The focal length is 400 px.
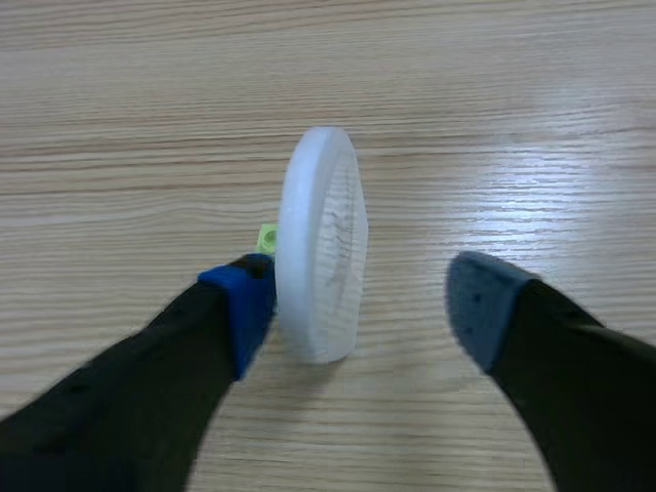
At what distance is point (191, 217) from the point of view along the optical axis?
0.179 m

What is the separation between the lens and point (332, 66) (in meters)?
0.195

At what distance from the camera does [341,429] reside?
14.7 centimetres

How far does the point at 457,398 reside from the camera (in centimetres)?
14.5

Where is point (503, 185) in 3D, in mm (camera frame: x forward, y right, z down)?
(167, 72, -29)

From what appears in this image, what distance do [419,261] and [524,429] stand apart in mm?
70

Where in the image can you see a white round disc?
(322, 246)

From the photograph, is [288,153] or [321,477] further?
[288,153]

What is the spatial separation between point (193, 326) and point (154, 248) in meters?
0.102

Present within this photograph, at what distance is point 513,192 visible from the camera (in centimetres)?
16.6

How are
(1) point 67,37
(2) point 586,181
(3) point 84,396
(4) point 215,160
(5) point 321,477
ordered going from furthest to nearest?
1. (1) point 67,37
2. (4) point 215,160
3. (2) point 586,181
4. (5) point 321,477
5. (3) point 84,396

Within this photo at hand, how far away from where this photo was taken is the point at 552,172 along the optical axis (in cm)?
16.6

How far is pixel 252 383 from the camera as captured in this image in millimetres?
155

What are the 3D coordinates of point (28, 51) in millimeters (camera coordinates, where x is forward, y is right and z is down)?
(222, -168, -112)

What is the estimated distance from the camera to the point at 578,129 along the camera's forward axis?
0.559 feet

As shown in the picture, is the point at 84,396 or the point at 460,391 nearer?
the point at 84,396

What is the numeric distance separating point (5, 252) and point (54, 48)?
0.118 m
